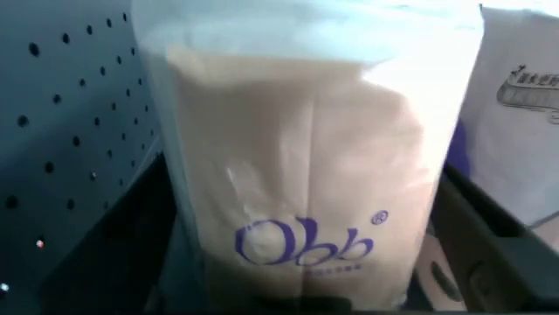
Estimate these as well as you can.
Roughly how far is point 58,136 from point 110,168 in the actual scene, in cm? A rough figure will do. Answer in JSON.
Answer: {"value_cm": 5}
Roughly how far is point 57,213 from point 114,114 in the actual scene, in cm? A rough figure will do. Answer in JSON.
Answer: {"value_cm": 8}
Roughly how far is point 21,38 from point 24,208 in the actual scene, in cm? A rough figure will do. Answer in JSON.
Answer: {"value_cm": 8}
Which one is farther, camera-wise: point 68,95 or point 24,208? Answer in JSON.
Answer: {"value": "point 68,95"}
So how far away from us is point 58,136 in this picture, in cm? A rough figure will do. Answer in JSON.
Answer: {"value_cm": 15}
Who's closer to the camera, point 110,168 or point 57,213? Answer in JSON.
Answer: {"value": "point 57,213"}
